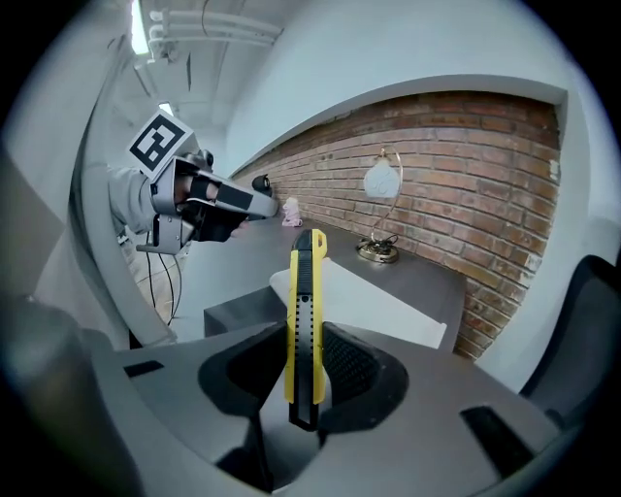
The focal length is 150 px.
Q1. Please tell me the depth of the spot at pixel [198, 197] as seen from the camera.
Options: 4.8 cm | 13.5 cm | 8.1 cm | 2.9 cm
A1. 13.5 cm

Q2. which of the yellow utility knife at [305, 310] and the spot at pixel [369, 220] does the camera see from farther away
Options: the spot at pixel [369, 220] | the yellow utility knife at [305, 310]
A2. the spot at pixel [369, 220]

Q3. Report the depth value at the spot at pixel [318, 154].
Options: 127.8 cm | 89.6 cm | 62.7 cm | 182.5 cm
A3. 89.6 cm

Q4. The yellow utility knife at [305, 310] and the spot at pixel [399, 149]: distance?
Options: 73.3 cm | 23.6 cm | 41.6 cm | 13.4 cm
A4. 73.3 cm

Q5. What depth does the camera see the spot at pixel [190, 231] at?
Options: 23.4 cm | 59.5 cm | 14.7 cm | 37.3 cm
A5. 14.7 cm

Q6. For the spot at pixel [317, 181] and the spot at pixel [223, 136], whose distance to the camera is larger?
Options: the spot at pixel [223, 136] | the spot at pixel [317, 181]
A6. the spot at pixel [223, 136]

